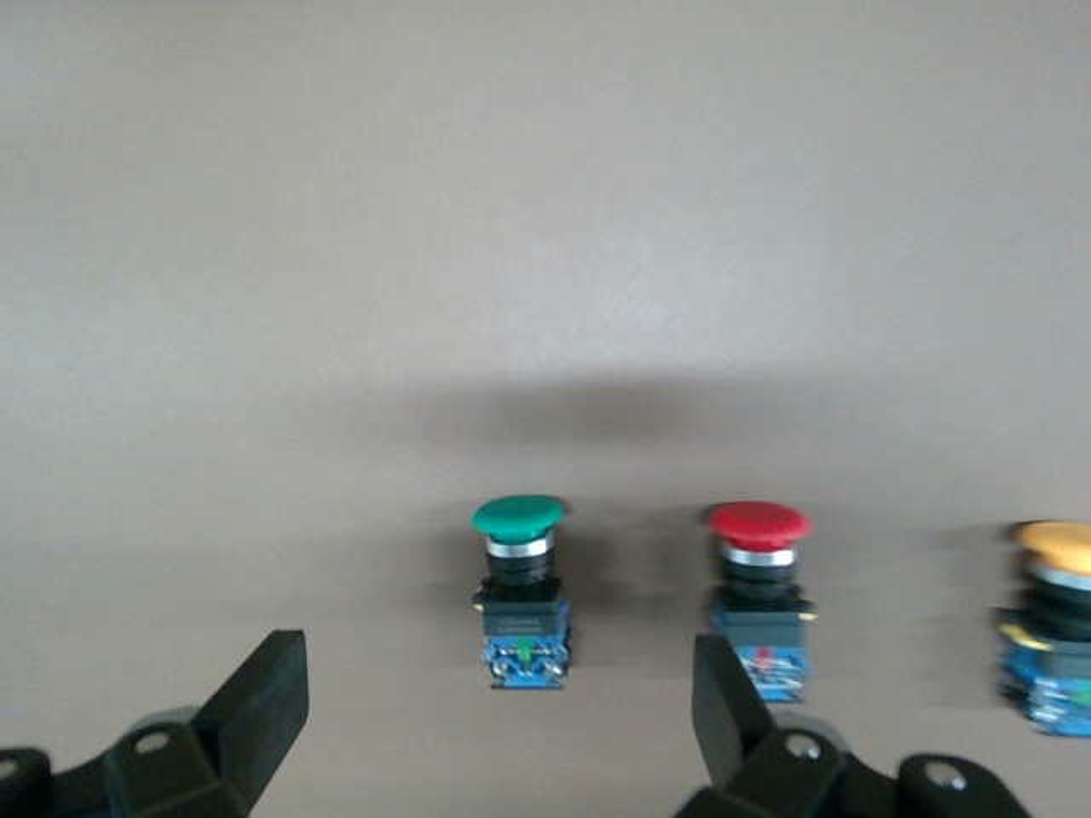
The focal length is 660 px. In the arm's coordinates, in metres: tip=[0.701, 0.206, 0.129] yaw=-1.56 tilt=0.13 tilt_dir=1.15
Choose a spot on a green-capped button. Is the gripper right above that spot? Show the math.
Green-capped button: at (520, 590)
Spot straight below the gripper: (556, 534)
Error right in the image ≈ -0.015 m
Error up in the image ≈ -0.023 m
Image right, in the arm's axes = (cos(yaw), sin(yaw)) = (cos(-1.56), sin(-1.56)) = (0.011, -1.000)
Image up, in the arm's axes = (-sin(yaw), cos(yaw)) = (1.000, 0.011)
Move = error right · image right + error up · image up = -0.015 · (0.011, -1.000) + (-0.023) · (1.000, 0.011) = (-0.023, 0.015) m
Goal = tip + move = (0.701, 0.206) + (-0.023, 0.015) = (0.678, 0.221) m
Distance to move = √((-0.023)² + 0.015²) = 0.027 m
Lined up (within 0.02 m)? 0.027 ≥ 0.02, so no
